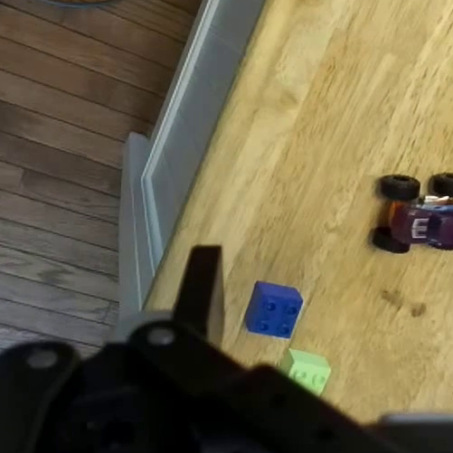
**How wide is the blue lego block at pixel x=277, y=302, for grasping purposes?
1: 6.1 cm 2: 3.6 cm**
2

**Estimate the camera's range to the blue lego block at pixel x=277, y=302.
1: 46.5 cm 2: 25.6 cm**
1

